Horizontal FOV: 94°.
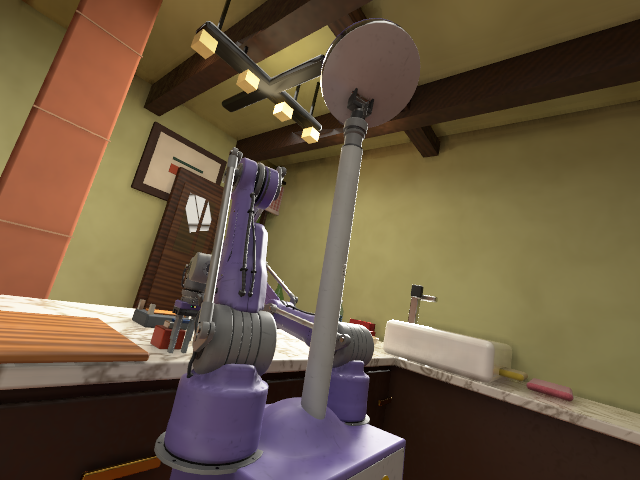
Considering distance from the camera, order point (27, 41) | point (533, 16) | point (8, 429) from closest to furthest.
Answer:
1. point (8, 429)
2. point (533, 16)
3. point (27, 41)

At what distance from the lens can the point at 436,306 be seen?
99.36 inches

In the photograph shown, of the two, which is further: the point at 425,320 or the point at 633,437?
the point at 425,320

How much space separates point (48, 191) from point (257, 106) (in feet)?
6.732

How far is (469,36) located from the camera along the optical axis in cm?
189.9

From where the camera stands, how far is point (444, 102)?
219.4 cm

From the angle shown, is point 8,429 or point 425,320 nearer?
point 8,429

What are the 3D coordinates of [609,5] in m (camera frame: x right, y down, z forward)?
(1.520, -1.231, 1.574)

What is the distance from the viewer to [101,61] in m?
1.747

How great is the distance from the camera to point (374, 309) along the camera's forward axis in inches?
112.67

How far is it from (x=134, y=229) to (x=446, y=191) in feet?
10.126

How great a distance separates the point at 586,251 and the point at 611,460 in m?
1.291

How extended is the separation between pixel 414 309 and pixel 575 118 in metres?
1.910

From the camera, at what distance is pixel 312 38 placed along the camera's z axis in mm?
2160

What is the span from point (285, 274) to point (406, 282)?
156.9 centimetres

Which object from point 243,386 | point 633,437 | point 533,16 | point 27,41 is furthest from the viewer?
point 27,41

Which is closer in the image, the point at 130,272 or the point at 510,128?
the point at 510,128

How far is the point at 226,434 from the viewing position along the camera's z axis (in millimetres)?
434

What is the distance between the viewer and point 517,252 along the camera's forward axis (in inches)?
89.60

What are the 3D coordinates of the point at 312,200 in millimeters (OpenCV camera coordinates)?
(-95, -502, 3811)

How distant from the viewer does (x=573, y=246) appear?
6.828ft

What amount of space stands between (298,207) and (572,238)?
2.783 metres

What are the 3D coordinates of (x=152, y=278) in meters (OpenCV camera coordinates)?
(-1.726, 0.397, 3.091)
